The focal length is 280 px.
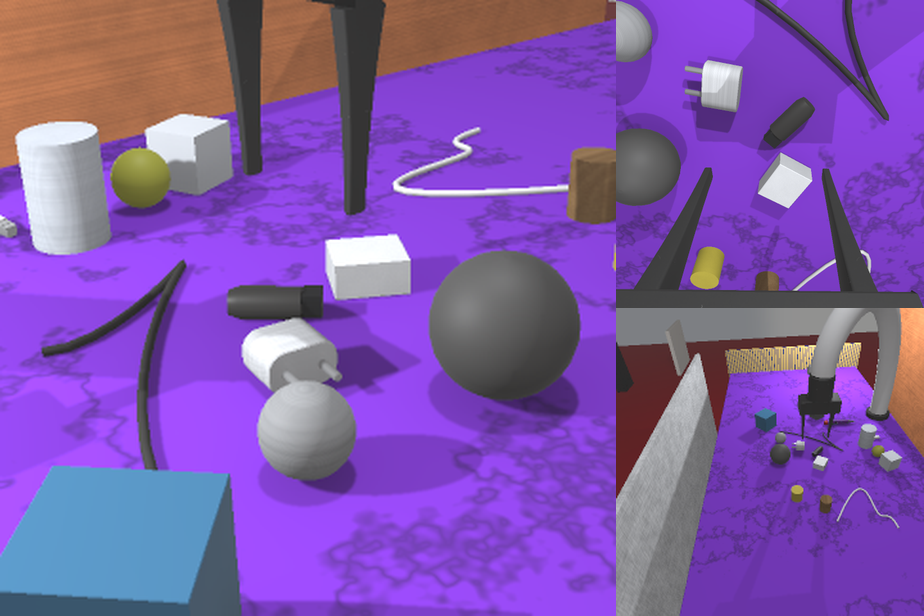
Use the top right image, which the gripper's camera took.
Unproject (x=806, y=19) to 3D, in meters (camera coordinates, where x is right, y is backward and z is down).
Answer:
(0.027, -0.208, -0.101)

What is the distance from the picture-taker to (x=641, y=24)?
0.19 metres

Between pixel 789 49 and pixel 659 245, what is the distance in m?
0.28

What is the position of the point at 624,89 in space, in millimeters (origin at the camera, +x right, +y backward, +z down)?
(-125, -246, -56)

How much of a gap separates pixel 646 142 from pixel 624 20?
88mm

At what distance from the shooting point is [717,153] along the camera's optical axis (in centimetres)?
27.6

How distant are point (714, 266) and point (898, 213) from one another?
21.8 cm

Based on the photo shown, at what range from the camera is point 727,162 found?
0.28 meters

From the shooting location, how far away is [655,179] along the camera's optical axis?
0.737 feet

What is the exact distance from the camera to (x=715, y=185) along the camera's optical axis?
0.30 metres

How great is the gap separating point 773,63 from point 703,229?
21.0cm

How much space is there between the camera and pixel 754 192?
30.0 centimetres

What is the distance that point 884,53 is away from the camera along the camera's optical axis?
218 millimetres

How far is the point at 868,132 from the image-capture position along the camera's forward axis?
255 millimetres

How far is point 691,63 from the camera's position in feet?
0.76

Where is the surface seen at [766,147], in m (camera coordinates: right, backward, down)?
(-0.003, -0.269, -0.006)
